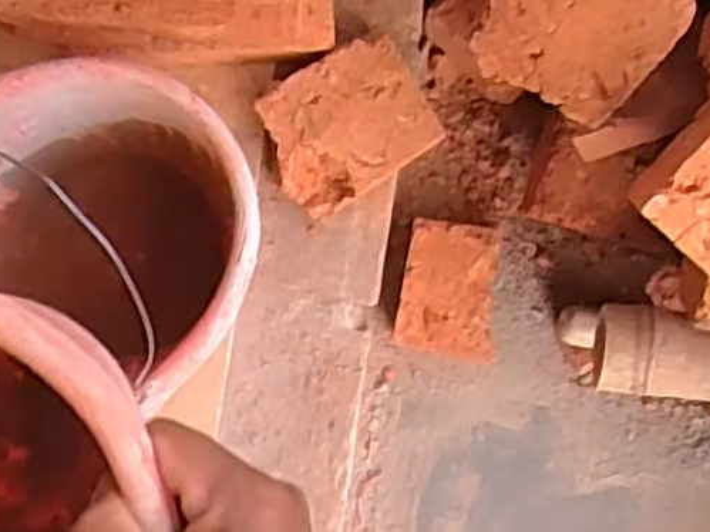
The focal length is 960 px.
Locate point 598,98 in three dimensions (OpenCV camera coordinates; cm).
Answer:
(14.7, -10.1, 57.7)

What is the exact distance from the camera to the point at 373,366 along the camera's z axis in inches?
31.11

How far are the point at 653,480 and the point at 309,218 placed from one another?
14.15 inches

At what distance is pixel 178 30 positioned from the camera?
59.6cm

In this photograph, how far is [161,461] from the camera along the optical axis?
1.122ft

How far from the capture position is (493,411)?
80.0cm

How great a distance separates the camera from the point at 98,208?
72.0 centimetres

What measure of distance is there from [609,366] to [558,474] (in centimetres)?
20.0

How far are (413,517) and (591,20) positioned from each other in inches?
17.51

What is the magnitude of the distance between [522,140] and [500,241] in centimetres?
8.4

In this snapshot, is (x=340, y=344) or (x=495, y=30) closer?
(x=495, y=30)

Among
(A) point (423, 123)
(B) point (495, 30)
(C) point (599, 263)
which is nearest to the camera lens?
(B) point (495, 30)

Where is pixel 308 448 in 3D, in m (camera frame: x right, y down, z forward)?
(-0.037, 0.144, 0.756)

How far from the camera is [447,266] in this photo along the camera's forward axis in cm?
74.3

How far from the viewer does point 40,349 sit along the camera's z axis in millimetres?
329

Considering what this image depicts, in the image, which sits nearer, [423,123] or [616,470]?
[423,123]

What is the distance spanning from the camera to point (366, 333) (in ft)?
2.484

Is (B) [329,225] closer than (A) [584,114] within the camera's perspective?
No

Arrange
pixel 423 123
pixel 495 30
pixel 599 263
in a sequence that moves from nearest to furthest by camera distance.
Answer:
pixel 495 30, pixel 423 123, pixel 599 263

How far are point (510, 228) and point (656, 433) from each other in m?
0.208

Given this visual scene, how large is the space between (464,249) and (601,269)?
0.124 metres

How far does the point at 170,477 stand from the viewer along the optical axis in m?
0.341

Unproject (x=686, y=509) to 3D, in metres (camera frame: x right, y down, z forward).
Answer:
(0.277, 0.204, 0.794)
